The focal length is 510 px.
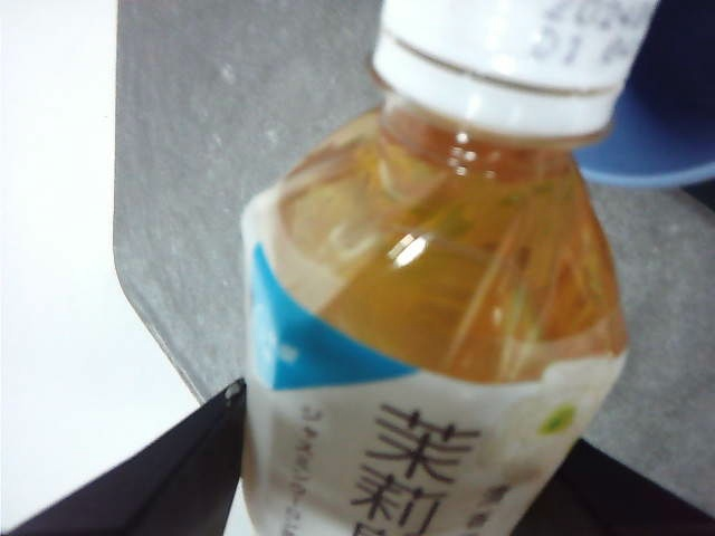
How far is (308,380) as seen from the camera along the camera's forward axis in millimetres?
66

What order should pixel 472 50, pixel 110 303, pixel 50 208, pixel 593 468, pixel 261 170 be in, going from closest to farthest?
1. pixel 593 468
2. pixel 472 50
3. pixel 261 170
4. pixel 50 208
5. pixel 110 303

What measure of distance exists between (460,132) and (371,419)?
8.2cm

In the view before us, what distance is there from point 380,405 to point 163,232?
62.0 centimetres

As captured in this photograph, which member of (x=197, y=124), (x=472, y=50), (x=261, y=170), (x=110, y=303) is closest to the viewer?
(x=472, y=50)

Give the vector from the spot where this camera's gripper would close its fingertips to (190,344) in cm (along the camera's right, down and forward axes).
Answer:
(-23.0, 6.9, 54.0)

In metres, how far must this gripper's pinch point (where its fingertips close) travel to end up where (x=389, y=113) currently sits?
0.07

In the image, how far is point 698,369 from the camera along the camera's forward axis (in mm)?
235

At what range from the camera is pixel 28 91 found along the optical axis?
0.52 metres

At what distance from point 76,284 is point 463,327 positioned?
793 millimetres

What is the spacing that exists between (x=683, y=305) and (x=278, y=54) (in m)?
0.31

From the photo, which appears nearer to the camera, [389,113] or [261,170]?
[389,113]

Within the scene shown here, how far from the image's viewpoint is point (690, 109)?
207 mm

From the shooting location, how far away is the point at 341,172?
12.0cm

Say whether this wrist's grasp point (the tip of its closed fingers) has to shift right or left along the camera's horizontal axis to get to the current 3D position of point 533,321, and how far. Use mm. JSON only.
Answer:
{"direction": "right", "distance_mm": 36}

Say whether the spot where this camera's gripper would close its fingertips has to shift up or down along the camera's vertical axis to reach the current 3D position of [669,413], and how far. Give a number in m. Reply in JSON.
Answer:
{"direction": "down", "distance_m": 0.041}

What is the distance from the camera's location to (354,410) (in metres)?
0.06

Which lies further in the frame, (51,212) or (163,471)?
(51,212)

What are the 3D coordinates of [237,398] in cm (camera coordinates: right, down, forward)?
(-2.8, 2.8, 10.9)

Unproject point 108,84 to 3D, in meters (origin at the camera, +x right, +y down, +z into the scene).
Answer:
(-0.293, -0.211, 0.581)

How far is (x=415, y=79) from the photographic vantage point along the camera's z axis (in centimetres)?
12.5

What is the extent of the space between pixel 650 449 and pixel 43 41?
61.4cm

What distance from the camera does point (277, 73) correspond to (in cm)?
38.9

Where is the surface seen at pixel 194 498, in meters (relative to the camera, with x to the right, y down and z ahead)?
(-0.030, 0.040, 0.089)

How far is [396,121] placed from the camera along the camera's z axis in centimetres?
12.5

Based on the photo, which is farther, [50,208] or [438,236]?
[50,208]
